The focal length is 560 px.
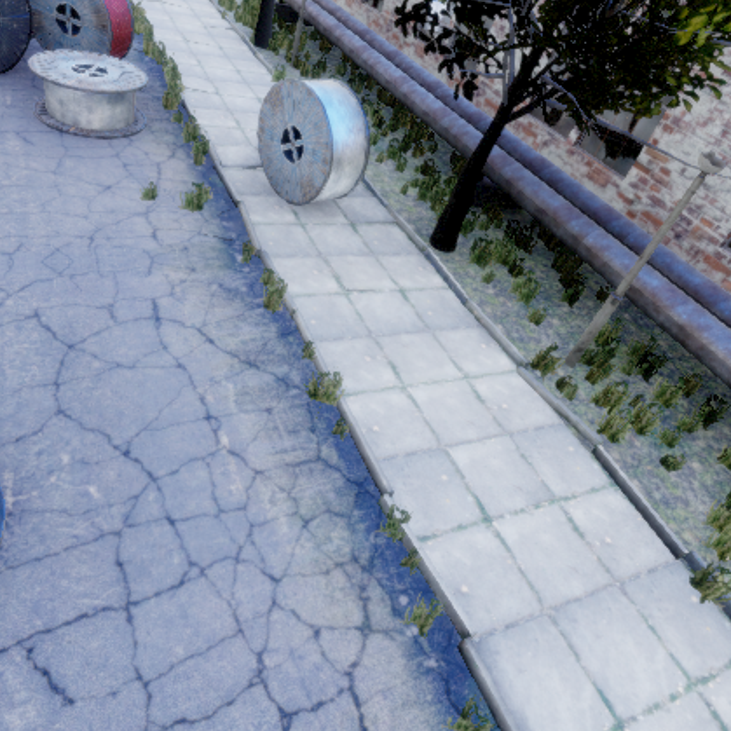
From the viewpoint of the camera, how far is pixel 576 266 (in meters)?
10.4

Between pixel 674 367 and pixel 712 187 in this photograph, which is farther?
pixel 712 187

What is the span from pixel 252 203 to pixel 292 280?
7.57 feet

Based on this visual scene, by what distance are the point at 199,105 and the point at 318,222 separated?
518cm

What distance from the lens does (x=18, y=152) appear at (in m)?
8.91

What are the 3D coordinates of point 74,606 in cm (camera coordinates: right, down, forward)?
(-234, 191, 437)

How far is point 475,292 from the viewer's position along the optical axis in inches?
380

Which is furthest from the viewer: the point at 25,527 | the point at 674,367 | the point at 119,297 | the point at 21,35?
the point at 21,35

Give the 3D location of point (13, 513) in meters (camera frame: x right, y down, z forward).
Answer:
(-3.10, 1.29, 4.73)

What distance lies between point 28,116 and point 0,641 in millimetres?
9670

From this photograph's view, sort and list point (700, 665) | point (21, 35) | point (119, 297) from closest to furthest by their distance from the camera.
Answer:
point (700, 665) < point (119, 297) < point (21, 35)

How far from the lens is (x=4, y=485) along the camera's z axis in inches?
192

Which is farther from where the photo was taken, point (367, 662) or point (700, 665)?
point (700, 665)

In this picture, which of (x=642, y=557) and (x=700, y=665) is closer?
(x=700, y=665)

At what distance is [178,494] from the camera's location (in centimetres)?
533

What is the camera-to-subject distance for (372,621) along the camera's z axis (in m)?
5.02

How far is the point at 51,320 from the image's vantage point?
645 centimetres

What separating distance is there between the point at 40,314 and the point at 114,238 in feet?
6.47

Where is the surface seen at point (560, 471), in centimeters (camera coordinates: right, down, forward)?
(235, 128, 707)

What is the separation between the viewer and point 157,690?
4.16 metres

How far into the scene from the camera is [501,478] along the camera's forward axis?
6.68 meters

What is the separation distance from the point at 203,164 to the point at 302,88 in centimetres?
262

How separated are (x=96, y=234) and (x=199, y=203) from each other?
1.83 metres
